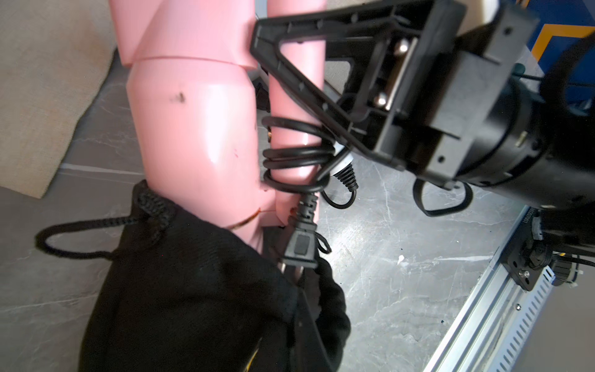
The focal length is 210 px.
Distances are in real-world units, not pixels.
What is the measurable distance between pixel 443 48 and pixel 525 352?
1.632 feet

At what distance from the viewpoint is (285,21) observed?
0.311ft

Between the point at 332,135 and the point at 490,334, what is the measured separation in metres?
0.421

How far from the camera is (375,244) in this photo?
11.03 inches

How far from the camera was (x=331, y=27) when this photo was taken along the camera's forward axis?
9.3cm

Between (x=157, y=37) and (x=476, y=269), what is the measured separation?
45.4 centimetres

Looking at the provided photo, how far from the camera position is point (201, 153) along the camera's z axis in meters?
0.107

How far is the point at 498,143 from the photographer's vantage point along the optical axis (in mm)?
104

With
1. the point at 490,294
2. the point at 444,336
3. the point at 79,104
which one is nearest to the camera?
the point at 79,104

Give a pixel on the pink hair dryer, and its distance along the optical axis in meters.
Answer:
[193,129], 0.102 meters

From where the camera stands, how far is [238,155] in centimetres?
11.7

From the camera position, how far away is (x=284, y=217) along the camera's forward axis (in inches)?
5.21

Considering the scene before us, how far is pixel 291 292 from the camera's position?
8.9 cm

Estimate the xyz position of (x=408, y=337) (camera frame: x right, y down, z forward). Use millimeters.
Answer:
(159, 196, 281)

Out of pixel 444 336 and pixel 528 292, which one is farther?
pixel 528 292

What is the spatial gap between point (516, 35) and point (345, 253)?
23.7 centimetres

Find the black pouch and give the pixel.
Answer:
(193, 290)

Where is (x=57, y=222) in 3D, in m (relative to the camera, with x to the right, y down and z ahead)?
(-0.222, 0.035, 0.198)

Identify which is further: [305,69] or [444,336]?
[444,336]
